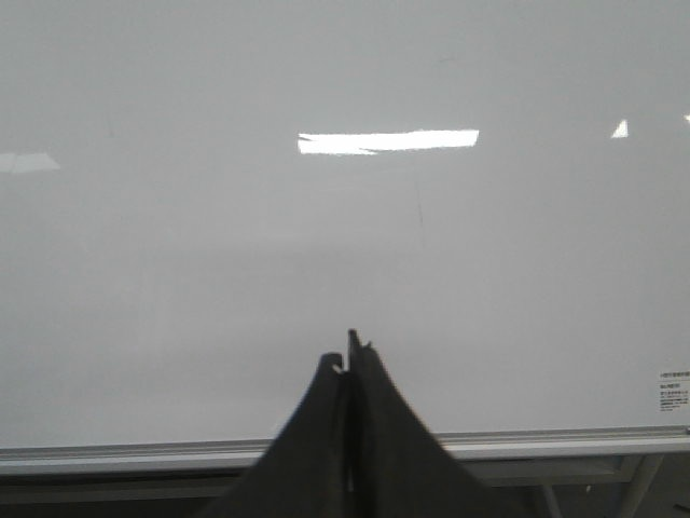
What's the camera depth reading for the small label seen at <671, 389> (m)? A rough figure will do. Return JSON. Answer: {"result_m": 0.36}
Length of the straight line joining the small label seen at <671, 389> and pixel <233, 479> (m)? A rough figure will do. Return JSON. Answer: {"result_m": 0.32}
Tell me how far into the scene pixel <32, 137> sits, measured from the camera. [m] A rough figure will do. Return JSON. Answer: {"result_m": 0.35}
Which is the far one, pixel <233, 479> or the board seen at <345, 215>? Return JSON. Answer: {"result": "pixel <233, 479>"}
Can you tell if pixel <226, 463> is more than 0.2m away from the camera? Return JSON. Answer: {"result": true}
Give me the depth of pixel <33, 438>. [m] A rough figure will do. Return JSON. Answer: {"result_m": 0.37}
